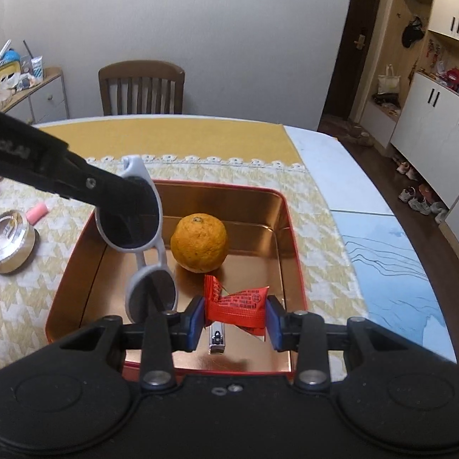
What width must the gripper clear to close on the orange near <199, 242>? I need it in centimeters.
5.0 cm.
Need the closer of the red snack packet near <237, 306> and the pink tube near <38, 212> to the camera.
The red snack packet.
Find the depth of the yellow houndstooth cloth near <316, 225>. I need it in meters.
0.331 m.
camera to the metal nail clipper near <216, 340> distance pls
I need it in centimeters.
19.8 cm.
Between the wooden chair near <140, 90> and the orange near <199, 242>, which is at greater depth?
The wooden chair.
